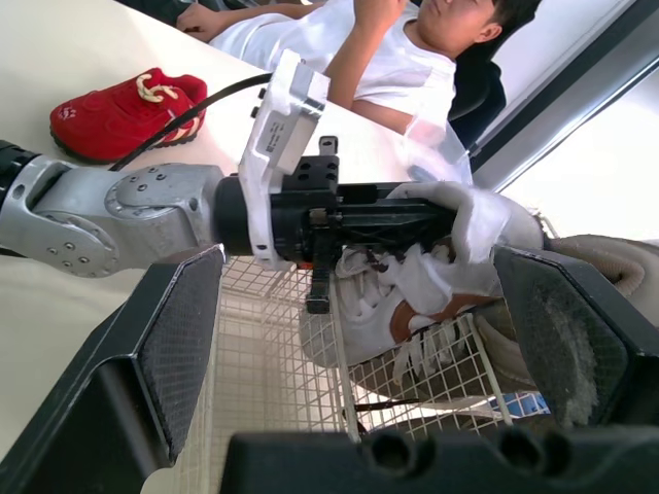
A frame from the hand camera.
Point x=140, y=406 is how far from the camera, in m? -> I'd say 0.06 m.
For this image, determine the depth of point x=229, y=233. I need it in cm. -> Point x=229, y=233 sits about 22 cm away.
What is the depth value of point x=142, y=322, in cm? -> Looks like 6 cm.
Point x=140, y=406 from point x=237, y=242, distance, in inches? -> My estimate is 7 in.
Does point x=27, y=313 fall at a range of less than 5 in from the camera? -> No
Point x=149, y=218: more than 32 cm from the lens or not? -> No
